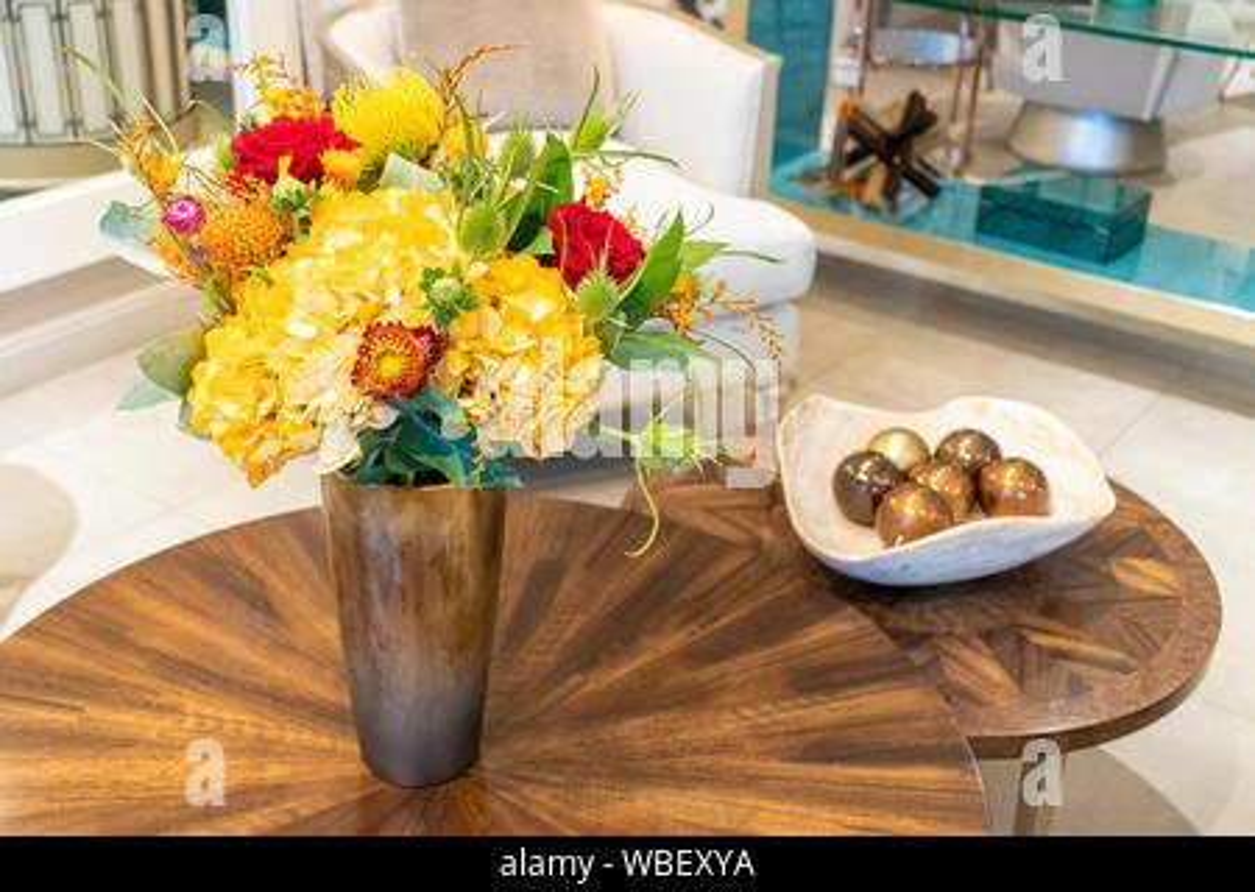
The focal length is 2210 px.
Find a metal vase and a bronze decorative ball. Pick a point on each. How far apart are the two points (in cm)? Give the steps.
Metal vase: at (416, 620), depth ≈ 177.0 cm
Bronze decorative ball: at (910, 514), depth ≈ 229.0 cm
Gap in the image plane ≈ 46.8 cm
Depth gap = 229.0 − 177.0 = 52.0 cm
Distance = √(gap in the image plane² + depth gap²) = √(46.8² + 52.0²) = 70.0 cm
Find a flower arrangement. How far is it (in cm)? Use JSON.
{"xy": [411, 282], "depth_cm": 159.2}
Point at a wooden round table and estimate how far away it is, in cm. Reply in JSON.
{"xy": [1016, 623], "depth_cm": 224.2}
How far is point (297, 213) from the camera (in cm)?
163.4
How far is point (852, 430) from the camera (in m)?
2.514
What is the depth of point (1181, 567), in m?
2.326
